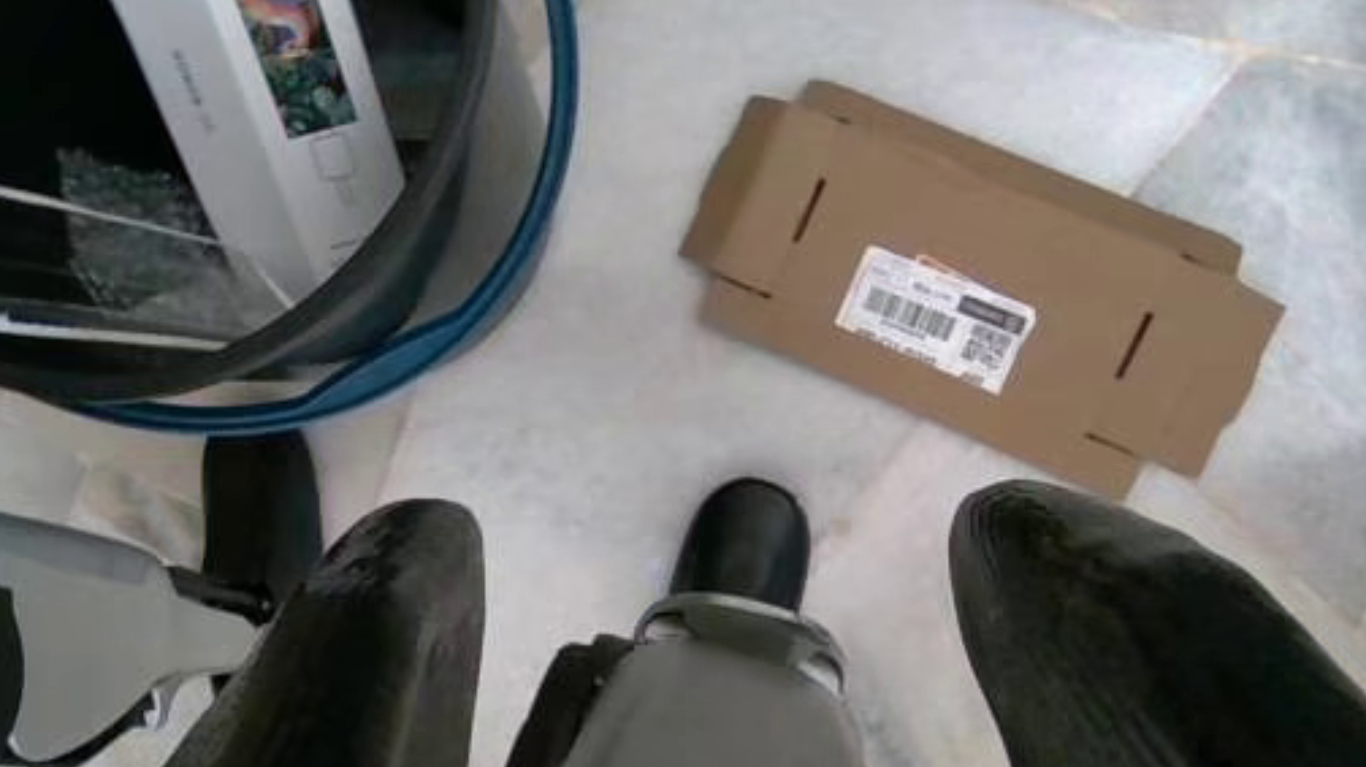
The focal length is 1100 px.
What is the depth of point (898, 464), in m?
0.596
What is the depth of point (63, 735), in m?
0.395
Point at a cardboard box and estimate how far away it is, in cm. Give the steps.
Position in the image: (1004, 296)
Edges: (710, 175), (1245, 400)
Size in pixels = √((1245 - 710)² + (400 - 175)²) = 580 px
True size ≈ 30.1 cm
Depth = focal length · true size / size in pixels = 1100 · 30.1 / 580 = 57.1 cm
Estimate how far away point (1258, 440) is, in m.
0.578
